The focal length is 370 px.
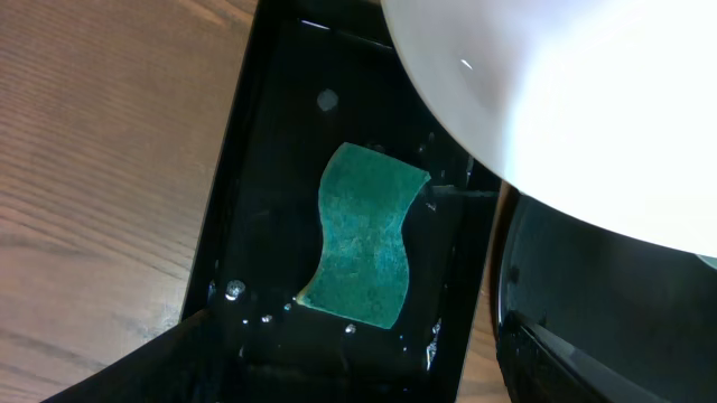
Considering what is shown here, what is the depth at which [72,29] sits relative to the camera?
241 mm

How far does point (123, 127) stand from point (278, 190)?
0.112 m

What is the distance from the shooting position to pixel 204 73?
257mm

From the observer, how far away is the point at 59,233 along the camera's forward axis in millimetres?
238

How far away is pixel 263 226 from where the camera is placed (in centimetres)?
25.8

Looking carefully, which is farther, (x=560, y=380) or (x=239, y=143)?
(x=239, y=143)

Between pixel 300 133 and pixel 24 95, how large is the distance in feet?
0.590

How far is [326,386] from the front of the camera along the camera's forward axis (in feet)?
0.868

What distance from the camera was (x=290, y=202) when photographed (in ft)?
0.860

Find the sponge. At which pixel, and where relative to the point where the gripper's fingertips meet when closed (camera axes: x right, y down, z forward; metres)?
[364,235], offset (0.004, -0.011, 0.152)

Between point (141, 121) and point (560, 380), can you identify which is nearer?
point (560, 380)

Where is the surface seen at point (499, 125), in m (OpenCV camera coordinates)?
(0.058, -0.032, 0.151)

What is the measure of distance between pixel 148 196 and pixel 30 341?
0.117m

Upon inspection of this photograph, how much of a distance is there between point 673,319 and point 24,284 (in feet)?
1.670

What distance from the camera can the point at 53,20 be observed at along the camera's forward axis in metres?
0.239

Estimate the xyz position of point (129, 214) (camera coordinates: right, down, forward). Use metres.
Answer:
(-0.157, 0.008, 0.246)

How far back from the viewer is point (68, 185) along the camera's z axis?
23.9cm
